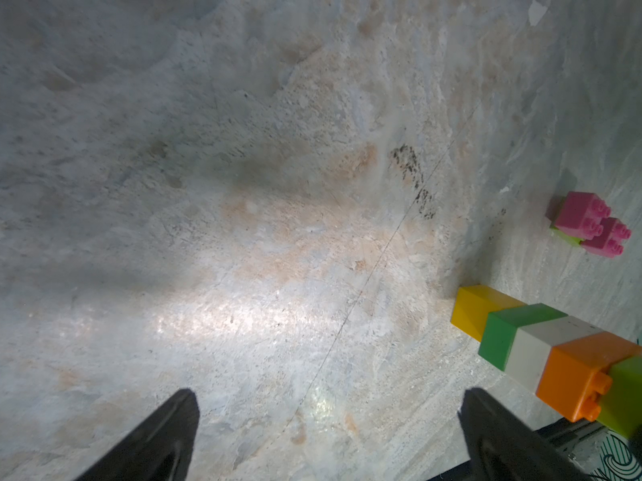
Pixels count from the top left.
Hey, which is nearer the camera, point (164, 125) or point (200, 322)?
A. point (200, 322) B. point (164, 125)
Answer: B. point (164, 125)
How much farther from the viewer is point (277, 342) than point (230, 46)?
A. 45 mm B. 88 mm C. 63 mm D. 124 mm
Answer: A. 45 mm
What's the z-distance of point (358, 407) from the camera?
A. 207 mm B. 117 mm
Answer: A. 207 mm
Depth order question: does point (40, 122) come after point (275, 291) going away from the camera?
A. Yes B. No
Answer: B. No
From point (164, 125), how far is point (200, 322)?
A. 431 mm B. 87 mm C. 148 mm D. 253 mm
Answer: B. 87 mm
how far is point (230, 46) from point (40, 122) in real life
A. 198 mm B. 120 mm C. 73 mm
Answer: C. 73 mm
